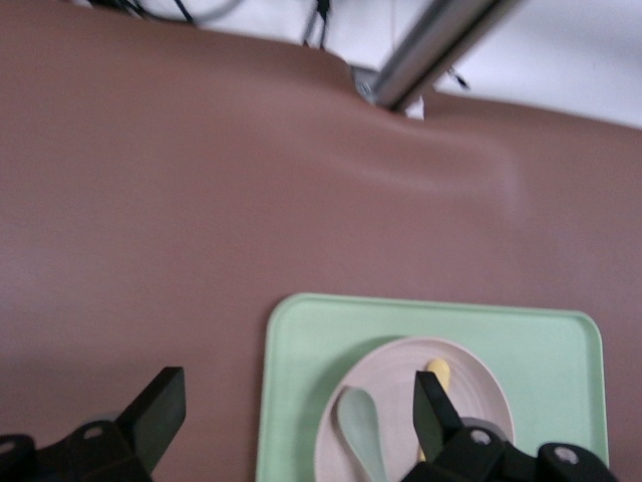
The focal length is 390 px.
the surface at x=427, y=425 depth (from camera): 5 inches
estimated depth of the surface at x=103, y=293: 12 inches
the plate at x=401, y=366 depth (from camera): 14 inches
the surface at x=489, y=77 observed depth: 18 inches
